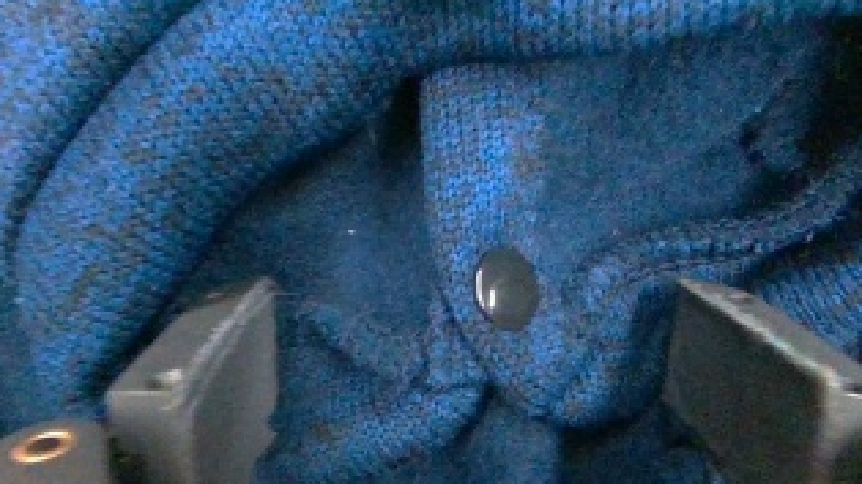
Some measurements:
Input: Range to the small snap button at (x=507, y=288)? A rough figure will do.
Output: approximately 10 cm
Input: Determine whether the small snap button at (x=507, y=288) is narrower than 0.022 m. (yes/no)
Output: yes
